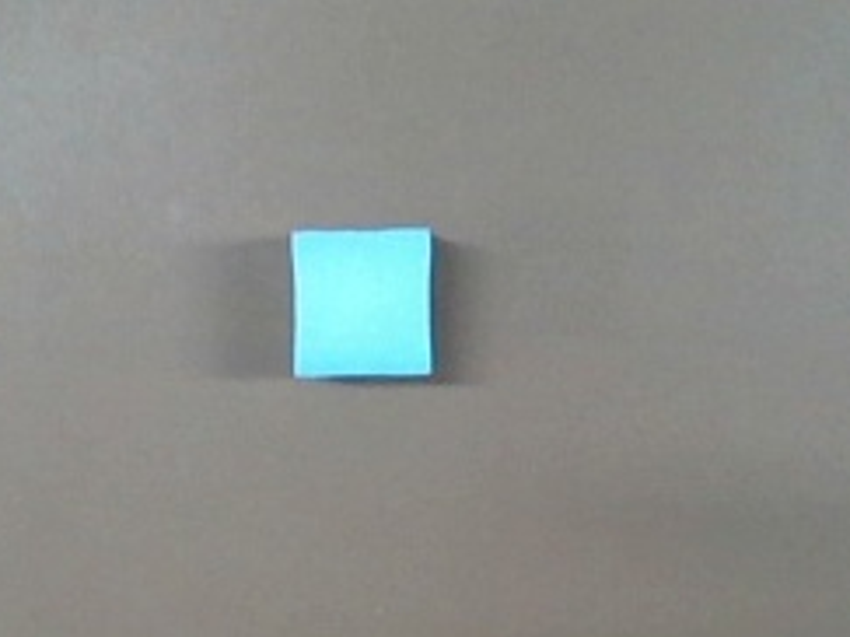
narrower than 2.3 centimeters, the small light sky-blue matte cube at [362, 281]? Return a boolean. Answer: false
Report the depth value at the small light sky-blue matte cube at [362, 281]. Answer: approx. 56.8 centimeters
